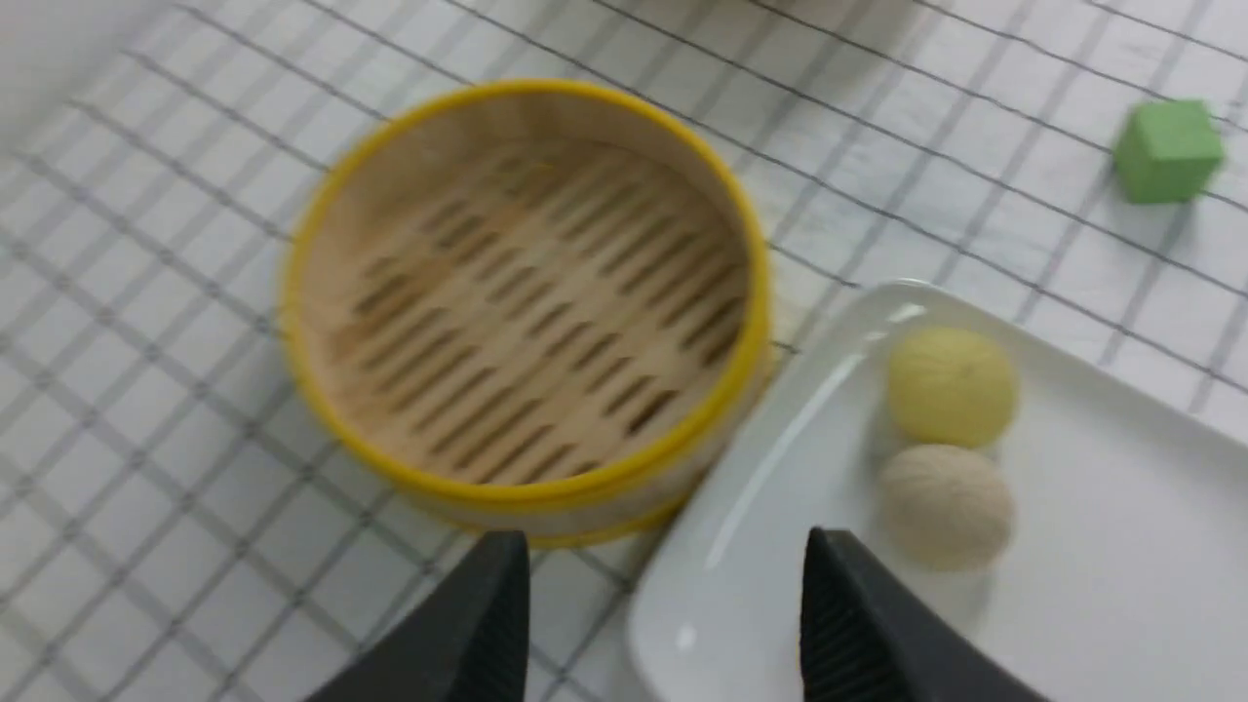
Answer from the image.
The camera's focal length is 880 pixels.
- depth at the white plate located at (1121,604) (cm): 36
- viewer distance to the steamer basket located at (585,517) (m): 0.37
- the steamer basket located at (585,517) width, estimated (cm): 23
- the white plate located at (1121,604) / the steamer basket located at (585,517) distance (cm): 22
